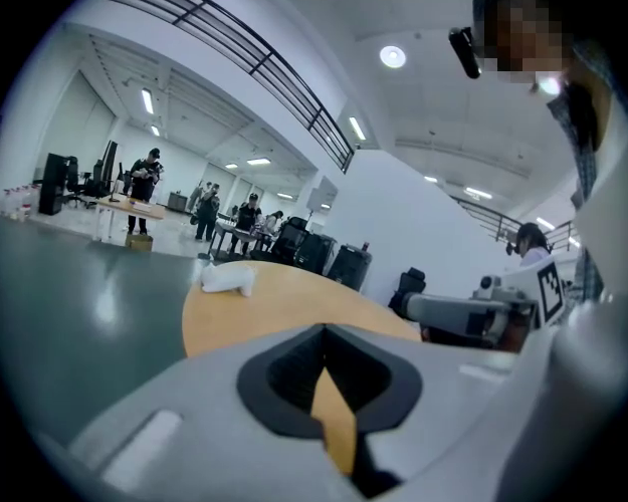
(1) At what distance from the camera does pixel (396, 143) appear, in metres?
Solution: About 4.333 metres.
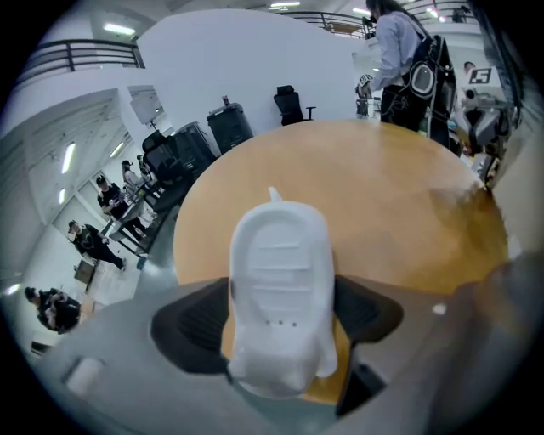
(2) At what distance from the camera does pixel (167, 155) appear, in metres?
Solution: About 1.190 metres.
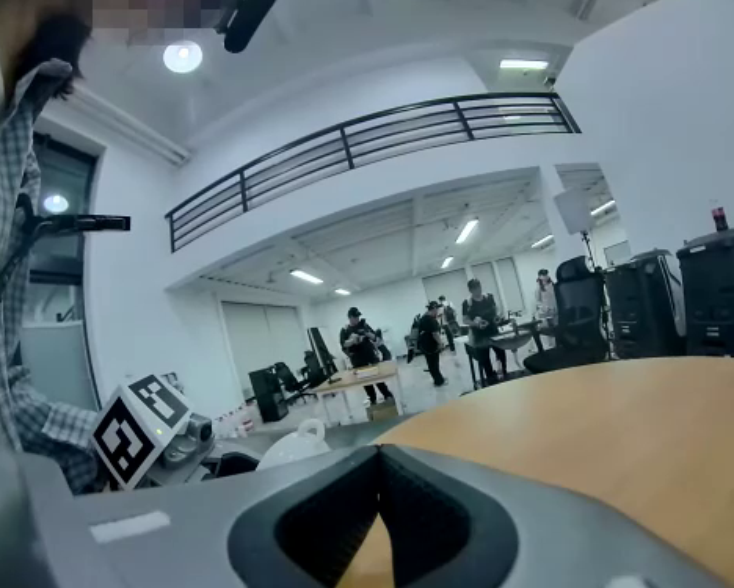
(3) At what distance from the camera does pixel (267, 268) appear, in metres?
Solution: About 4.161 metres.
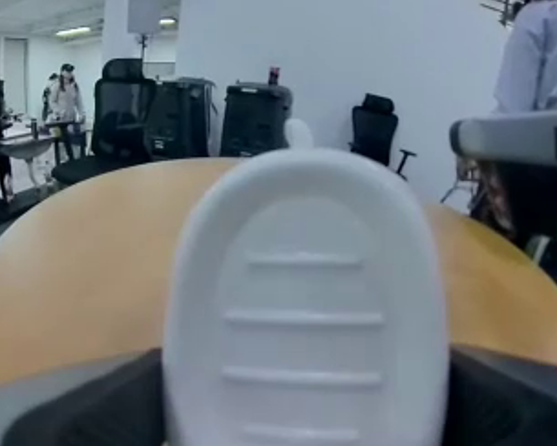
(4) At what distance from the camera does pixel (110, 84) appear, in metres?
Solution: About 1.639 metres.
